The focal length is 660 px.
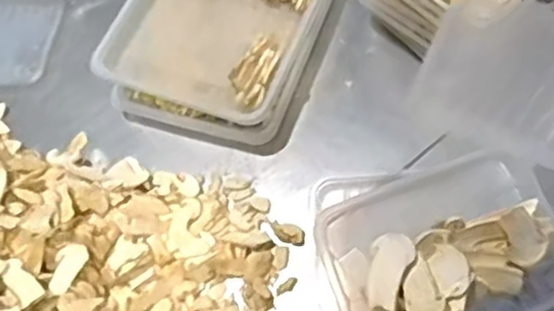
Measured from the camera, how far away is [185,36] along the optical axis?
2.711ft

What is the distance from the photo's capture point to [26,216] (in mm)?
729

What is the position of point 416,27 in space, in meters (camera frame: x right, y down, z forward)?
(0.152, -0.139, 0.696)

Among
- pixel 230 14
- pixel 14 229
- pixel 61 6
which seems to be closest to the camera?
pixel 14 229

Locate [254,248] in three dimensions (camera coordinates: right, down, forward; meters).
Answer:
(-0.019, 0.097, 0.731)

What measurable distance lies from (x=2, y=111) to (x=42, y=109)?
0.136ft

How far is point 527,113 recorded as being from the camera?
0.47 meters

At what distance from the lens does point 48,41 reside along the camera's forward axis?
908 mm

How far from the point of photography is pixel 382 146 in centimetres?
75.3

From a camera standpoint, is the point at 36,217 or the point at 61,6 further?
the point at 61,6

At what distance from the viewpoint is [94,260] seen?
2.368ft

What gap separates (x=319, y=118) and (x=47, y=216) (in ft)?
0.98

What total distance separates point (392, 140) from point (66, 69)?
42.8 cm

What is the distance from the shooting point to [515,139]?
0.49 meters

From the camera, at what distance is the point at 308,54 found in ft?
2.66

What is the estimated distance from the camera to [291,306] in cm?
70.9

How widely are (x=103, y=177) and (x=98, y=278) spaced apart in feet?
0.41

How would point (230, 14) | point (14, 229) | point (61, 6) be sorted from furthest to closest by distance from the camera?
1. point (61, 6)
2. point (230, 14)
3. point (14, 229)

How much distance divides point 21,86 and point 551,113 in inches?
26.34

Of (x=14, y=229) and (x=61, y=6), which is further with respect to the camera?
(x=61, y=6)

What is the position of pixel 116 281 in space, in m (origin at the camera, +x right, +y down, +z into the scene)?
(-0.153, 0.125, 0.727)

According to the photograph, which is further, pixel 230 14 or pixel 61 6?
pixel 61 6

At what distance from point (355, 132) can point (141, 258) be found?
265 millimetres
